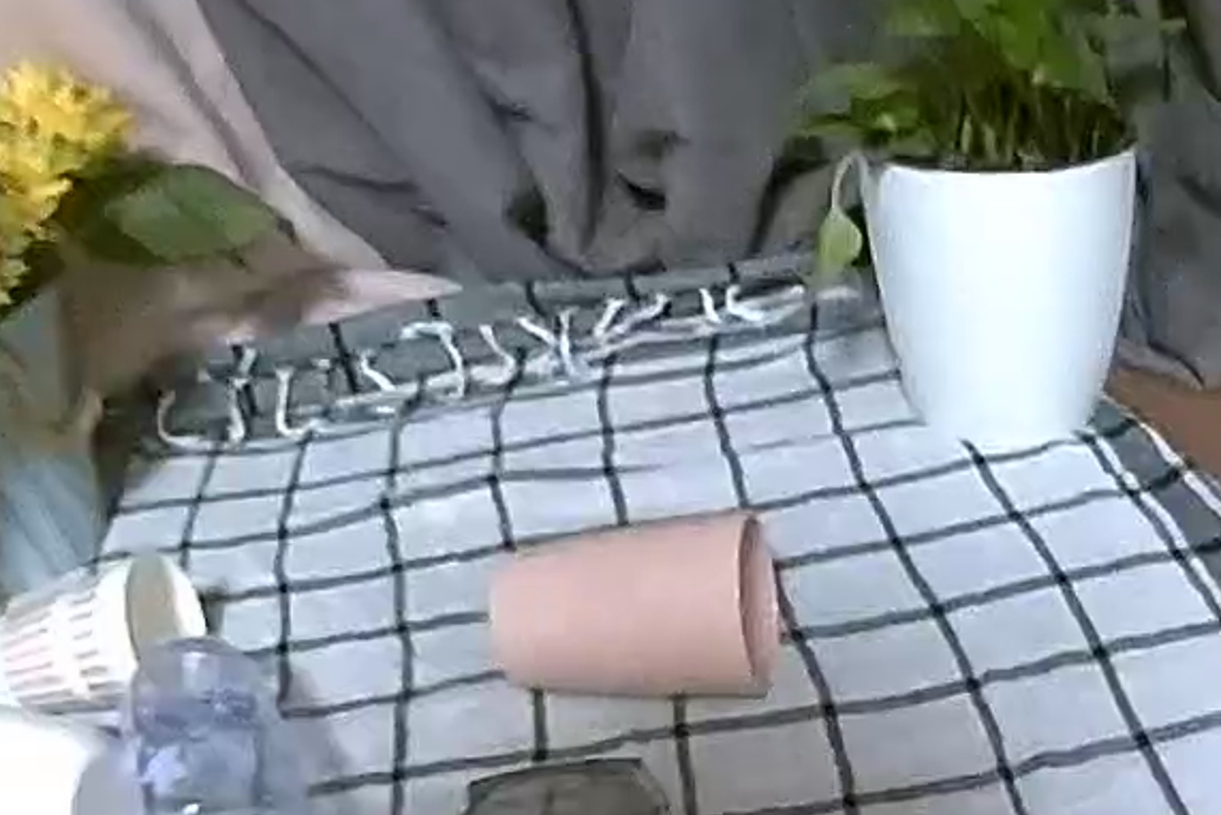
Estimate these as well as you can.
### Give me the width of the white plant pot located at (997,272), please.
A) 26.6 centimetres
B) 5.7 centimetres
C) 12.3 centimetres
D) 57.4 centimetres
C)

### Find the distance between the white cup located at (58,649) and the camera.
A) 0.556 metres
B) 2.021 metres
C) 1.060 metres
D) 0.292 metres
A)

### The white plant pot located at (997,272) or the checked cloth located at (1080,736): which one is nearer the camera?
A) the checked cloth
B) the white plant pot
A)

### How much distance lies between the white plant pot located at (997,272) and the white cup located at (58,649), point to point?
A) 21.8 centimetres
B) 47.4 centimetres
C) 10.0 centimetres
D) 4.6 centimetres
B)

